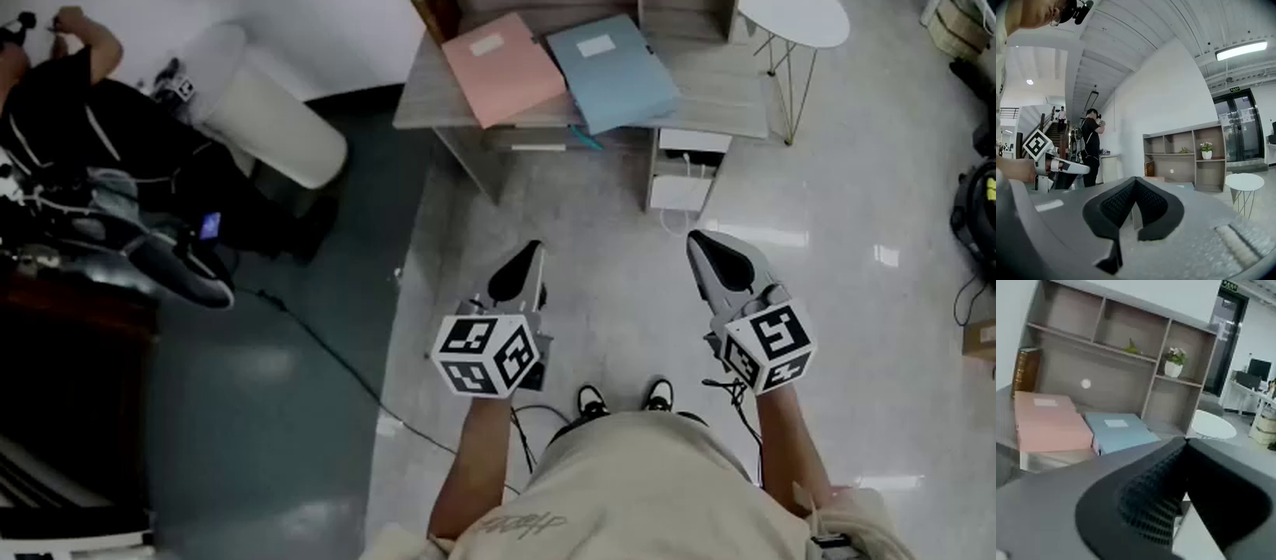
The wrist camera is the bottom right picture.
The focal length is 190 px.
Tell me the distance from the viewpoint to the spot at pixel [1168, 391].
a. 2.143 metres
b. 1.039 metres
b. 1.039 metres
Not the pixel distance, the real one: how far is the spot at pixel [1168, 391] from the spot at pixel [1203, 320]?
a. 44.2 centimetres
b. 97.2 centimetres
a. 44.2 centimetres
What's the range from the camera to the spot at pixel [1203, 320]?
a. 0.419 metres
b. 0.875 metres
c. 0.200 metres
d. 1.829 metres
b. 0.875 metres
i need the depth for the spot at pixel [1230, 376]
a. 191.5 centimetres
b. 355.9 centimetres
b. 355.9 centimetres
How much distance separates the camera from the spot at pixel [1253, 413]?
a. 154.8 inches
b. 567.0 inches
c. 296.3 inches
a. 154.8 inches
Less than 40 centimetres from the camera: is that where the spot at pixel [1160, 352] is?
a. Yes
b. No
b. No
